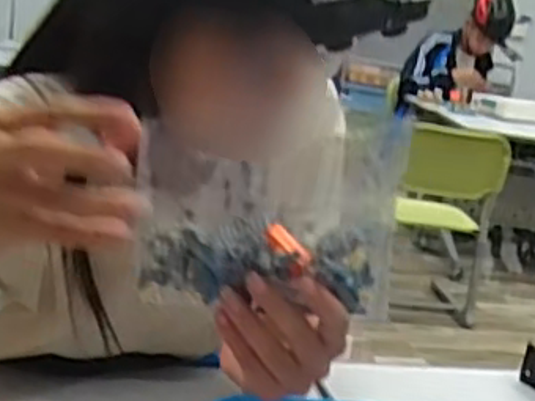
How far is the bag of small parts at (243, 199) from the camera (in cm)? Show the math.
Opposite edges: (139, 175), (403, 175)
Real size ≈ 15.8 cm
Apparent size = 403 - 139 = 264 px
Focal length ≈ 910 px
Depth = focal length * real size / apparent size = 910 * 15.8 / 264 = 54.5 cm
